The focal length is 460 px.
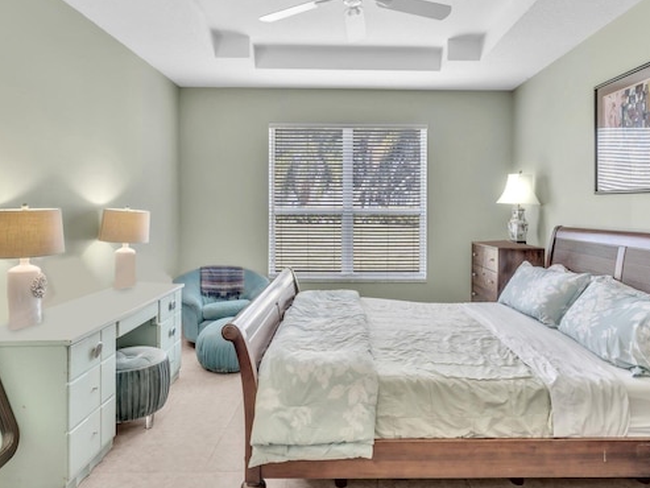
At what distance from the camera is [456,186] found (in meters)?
4.88

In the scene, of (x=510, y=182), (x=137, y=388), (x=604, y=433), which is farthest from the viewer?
(x=510, y=182)

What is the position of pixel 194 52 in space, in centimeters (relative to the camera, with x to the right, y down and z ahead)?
(-107, -158, 377)

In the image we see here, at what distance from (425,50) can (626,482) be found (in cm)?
357

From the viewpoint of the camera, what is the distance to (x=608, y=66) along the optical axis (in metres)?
3.02

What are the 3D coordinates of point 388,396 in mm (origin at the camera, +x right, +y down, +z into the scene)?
(284, 672, 2045)

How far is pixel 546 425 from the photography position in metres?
2.00

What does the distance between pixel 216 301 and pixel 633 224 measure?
355cm

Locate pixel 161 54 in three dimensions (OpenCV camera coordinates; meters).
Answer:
(-1.36, -1.59, 3.87)

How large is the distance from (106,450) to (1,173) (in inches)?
62.0

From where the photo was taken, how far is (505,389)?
2.01 metres

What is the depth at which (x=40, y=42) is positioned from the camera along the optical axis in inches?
108

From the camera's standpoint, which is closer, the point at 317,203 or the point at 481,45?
the point at 481,45

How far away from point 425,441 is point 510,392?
44 cm

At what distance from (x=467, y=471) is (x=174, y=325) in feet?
7.72

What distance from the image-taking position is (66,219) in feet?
10.1

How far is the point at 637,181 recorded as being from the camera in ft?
9.01

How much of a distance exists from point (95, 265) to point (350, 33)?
241 cm

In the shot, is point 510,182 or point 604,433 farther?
point 510,182

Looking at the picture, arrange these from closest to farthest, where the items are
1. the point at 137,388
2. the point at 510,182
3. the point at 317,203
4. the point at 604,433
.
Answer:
the point at 604,433, the point at 137,388, the point at 510,182, the point at 317,203

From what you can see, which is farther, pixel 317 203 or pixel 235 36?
pixel 317 203

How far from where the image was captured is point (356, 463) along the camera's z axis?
203cm

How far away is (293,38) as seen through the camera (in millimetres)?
3909
